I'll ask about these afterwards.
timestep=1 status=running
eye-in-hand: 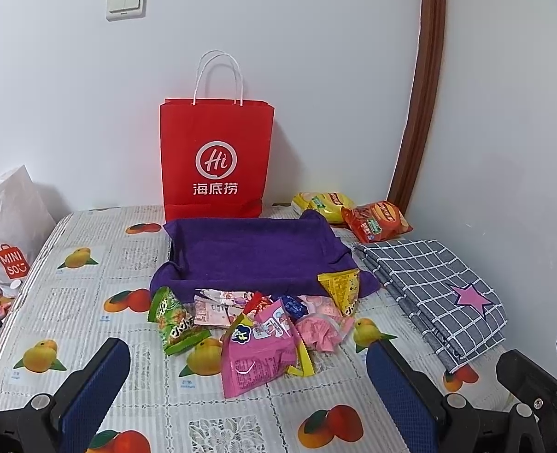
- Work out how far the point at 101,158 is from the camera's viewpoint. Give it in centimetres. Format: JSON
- {"value_cm": 58.3}
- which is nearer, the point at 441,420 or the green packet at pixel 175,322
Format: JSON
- {"value": "point at 441,420"}
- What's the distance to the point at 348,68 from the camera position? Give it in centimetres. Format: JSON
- {"value_cm": 65.4}
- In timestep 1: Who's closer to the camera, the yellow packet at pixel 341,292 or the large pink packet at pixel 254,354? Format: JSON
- {"value": "large pink packet"}
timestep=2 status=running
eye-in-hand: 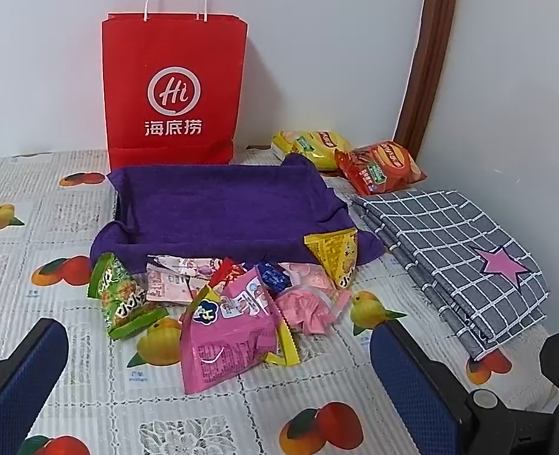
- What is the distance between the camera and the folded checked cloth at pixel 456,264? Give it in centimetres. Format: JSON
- {"value_cm": 49.7}
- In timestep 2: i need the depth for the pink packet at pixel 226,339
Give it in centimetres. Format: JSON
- {"value_cm": 31.2}
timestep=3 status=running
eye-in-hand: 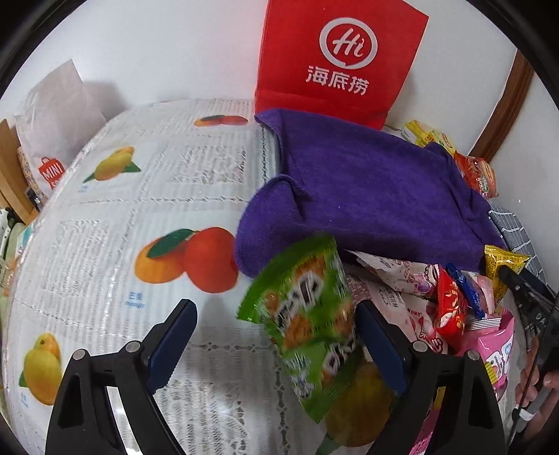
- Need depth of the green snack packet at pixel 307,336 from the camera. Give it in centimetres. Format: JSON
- {"value_cm": 8.9}
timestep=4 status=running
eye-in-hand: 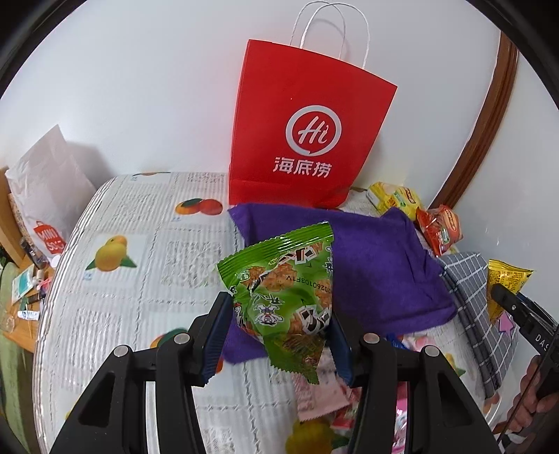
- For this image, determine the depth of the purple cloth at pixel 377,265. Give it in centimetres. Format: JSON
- {"value_cm": 33.1}
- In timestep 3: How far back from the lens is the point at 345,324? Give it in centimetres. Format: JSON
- {"value_cm": 9.1}
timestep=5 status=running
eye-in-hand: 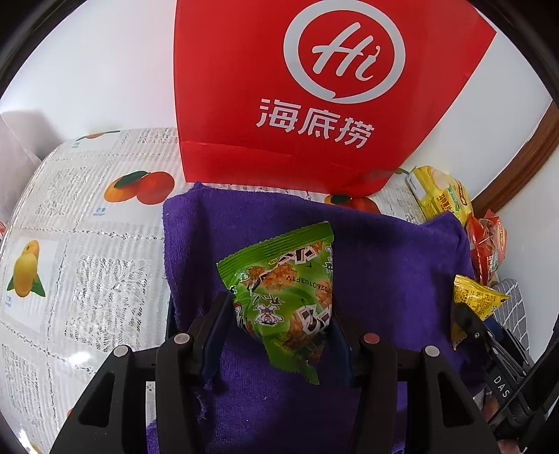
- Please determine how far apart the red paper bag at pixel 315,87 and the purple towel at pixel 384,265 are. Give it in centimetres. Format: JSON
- {"value_cm": 17.3}
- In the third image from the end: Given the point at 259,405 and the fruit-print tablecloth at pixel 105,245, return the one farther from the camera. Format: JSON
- {"value": "fruit-print tablecloth at pixel 105,245"}
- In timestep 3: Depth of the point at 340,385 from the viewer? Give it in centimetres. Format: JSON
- {"value_cm": 8.6}
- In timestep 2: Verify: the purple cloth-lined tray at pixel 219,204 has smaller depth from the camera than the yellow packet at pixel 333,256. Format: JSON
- {"value": false}
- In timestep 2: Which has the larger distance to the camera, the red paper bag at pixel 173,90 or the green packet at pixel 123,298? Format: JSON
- {"value": "red paper bag"}
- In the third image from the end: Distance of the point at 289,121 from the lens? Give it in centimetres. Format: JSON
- {"value_cm": 24.8}
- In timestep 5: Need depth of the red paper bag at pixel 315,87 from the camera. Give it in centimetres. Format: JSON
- {"value_cm": 11.8}
